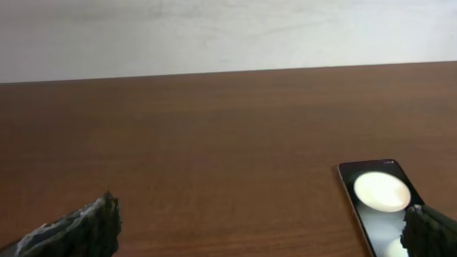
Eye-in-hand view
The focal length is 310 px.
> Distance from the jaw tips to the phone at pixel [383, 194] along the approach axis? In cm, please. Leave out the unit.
17.9
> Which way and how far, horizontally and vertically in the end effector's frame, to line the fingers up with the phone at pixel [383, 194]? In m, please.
0.120 right, then 0.148 down
